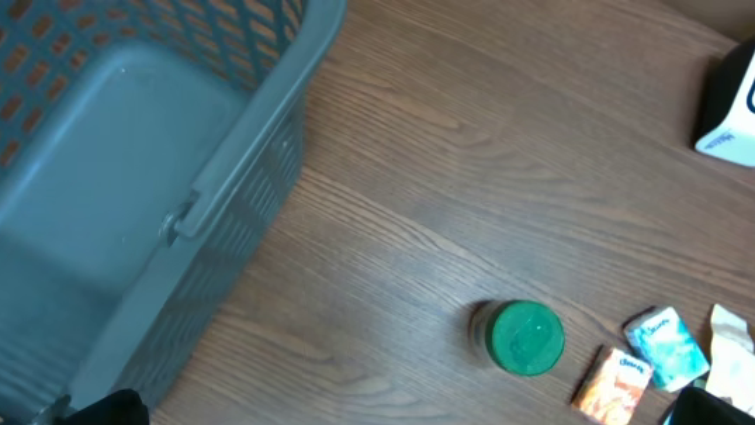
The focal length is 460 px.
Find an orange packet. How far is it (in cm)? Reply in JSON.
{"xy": [606, 401], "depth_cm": 45.2}
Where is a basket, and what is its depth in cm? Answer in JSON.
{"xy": [125, 103], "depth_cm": 47.5}
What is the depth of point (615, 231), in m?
0.502
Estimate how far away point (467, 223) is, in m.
0.490
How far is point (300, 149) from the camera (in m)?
0.403
